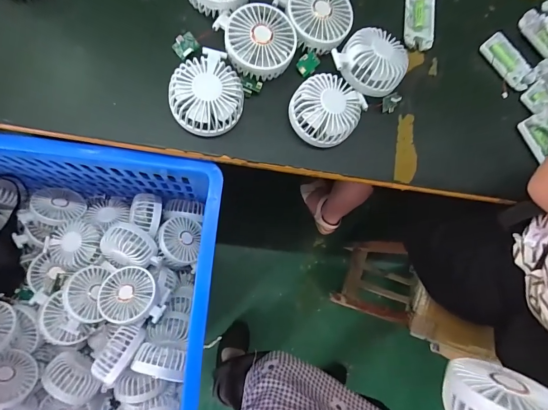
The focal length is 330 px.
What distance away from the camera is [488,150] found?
552mm

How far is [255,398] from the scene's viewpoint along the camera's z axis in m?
0.581

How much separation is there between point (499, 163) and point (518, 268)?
17.5cm

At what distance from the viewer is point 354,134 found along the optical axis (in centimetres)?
47.6

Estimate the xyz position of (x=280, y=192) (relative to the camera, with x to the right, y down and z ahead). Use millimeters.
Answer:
(22, -41, 1093)

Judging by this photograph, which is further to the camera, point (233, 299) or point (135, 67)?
point (233, 299)

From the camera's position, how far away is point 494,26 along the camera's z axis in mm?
521

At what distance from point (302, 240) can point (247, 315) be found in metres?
0.305

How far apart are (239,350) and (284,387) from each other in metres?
0.439

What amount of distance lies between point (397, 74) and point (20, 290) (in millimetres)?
692

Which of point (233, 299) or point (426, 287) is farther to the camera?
point (233, 299)

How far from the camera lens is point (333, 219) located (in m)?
1.071

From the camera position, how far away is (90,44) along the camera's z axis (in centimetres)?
41.8

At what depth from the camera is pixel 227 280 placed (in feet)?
3.526

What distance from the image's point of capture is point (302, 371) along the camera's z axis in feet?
2.179

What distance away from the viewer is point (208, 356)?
3.316ft

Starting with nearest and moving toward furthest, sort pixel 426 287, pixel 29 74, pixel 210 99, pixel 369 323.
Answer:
pixel 210 99 < pixel 29 74 < pixel 426 287 < pixel 369 323

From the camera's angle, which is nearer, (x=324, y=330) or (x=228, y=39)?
(x=228, y=39)

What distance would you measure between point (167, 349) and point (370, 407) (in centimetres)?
43.2

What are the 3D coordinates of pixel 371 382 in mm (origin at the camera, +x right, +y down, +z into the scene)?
(306, 555, 1031)

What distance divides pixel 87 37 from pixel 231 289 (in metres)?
0.823

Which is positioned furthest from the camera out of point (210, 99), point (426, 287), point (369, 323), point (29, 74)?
point (369, 323)

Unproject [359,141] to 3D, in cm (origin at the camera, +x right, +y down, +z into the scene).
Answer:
(12.4, -9.2, 47.5)
